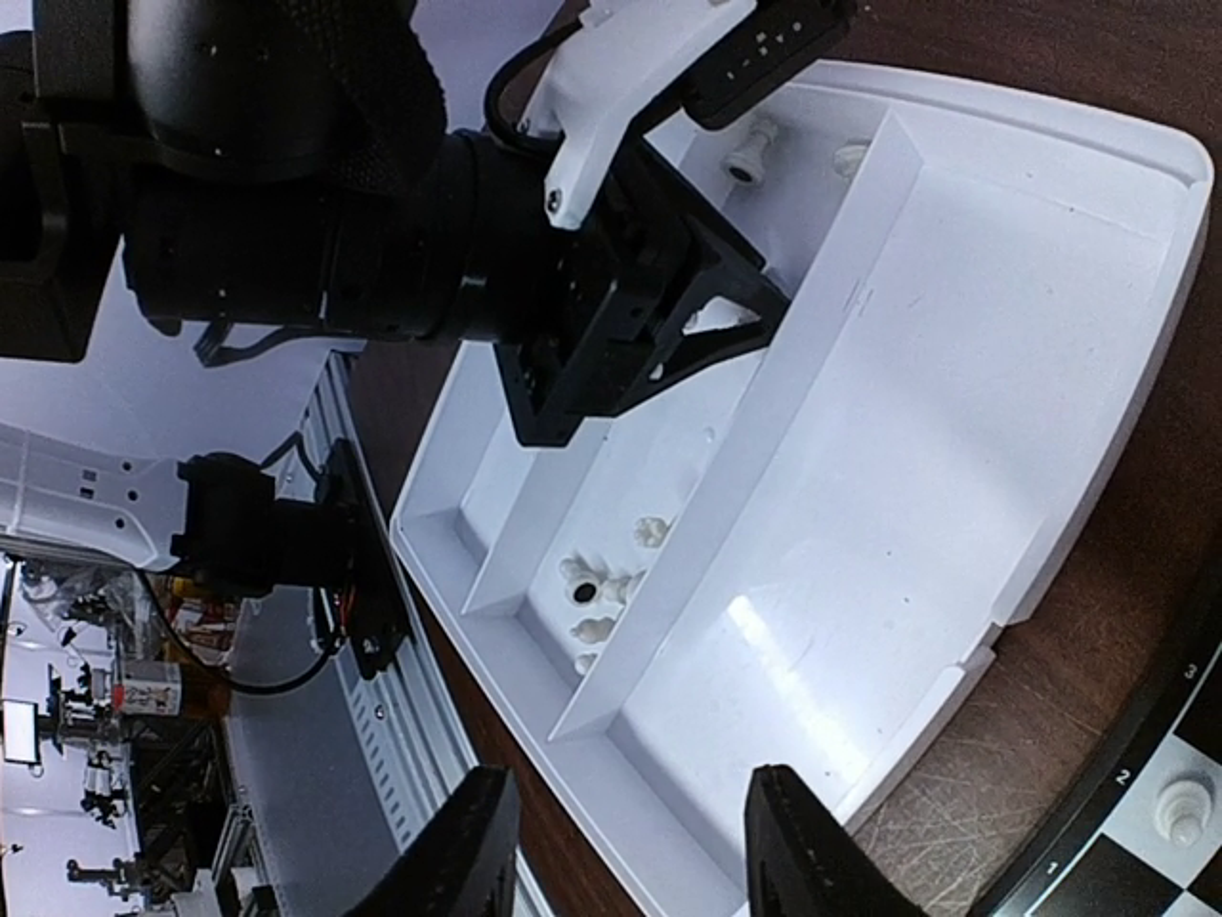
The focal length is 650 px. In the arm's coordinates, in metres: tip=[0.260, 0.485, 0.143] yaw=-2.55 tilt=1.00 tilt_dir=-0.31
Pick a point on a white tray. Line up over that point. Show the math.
White tray: at (875, 486)
Going straight down, the gripper lands at: (906, 713)
Offset right in the image ~ -0.003 m
Offset up in the image ~ 0.073 m
Image right, in the arm's axes = (cos(yaw), sin(yaw)) = (cos(-2.55), sin(-2.55)) = (-0.830, -0.558)
Image up, in the arm's axes = (-sin(yaw), cos(yaw)) = (0.558, -0.830)
Move = offset right * image right + offset up * image up = -0.003 * (-0.830, -0.558) + 0.073 * (0.558, -0.830) = (0.043, -0.059) m
Goal = tip + move = (0.260, 0.485) + (0.043, -0.059) = (0.303, 0.426) m
Distance to move = sqrt(0.043**2 + (-0.059)**2) = 0.073 m
Lined up before the move (within 0.02 m)? 0.073 >= 0.02, so no
